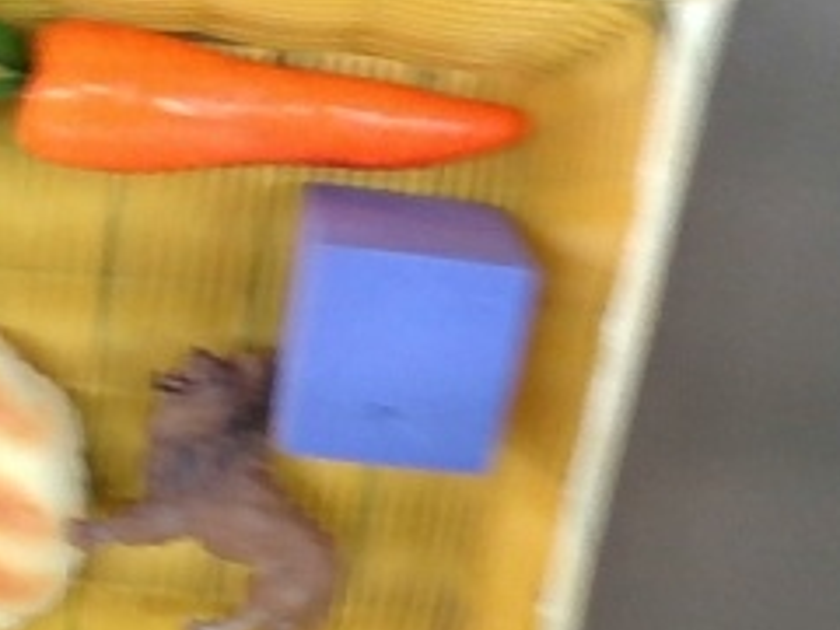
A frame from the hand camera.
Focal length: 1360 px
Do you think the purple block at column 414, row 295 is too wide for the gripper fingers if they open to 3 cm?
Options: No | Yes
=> Yes
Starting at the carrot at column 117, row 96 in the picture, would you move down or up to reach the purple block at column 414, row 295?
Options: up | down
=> down
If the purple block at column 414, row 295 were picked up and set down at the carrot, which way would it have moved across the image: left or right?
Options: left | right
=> left
